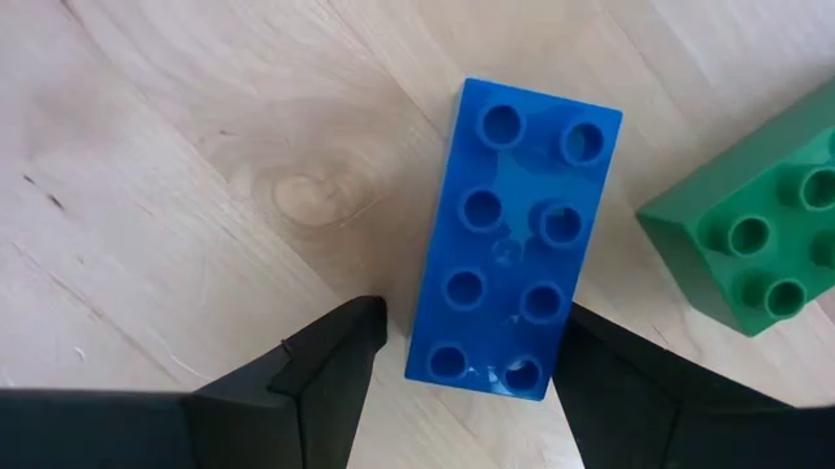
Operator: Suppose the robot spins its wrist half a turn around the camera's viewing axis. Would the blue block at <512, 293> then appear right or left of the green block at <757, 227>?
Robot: right
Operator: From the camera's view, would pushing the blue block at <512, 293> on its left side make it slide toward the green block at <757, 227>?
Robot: yes
